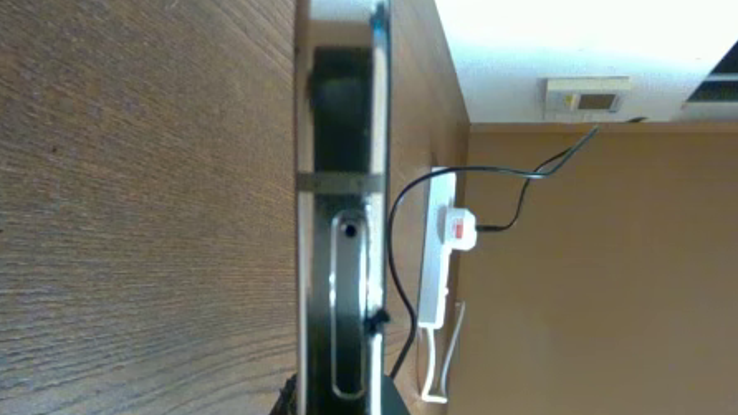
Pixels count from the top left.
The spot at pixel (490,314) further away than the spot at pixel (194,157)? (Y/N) Y
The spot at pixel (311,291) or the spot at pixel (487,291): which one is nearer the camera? the spot at pixel (311,291)
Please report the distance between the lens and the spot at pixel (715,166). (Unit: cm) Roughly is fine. ~94 centimeters
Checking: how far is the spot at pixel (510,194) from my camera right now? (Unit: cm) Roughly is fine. ~105 centimeters
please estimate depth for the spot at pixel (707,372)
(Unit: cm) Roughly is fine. ~89 centimeters
